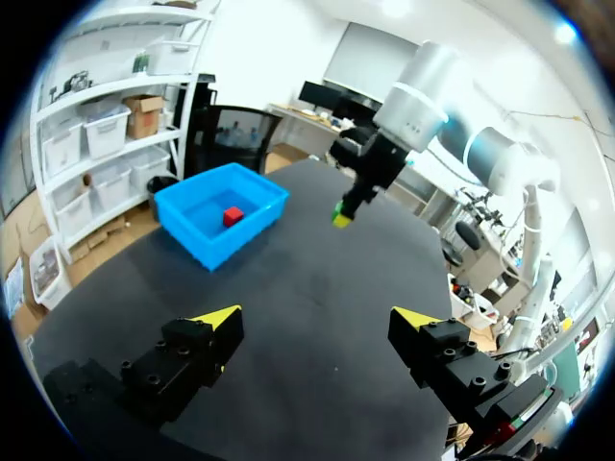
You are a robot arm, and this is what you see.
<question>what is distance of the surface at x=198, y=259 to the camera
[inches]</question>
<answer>roughly 11.6 in</answer>
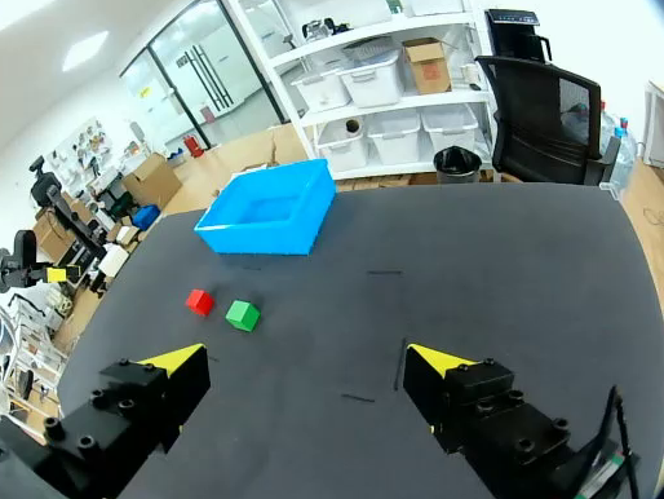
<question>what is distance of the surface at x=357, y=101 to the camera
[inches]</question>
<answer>roughly 49.1 in</answer>
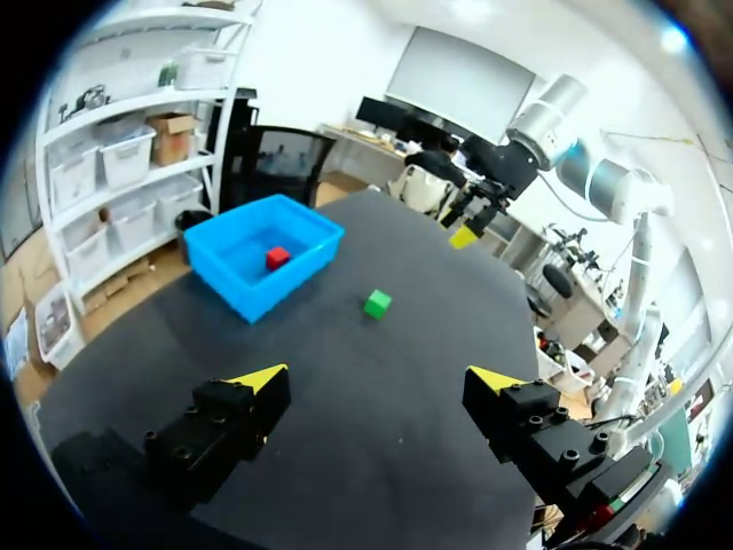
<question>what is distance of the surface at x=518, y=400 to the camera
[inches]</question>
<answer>roughly 2.5 in</answer>
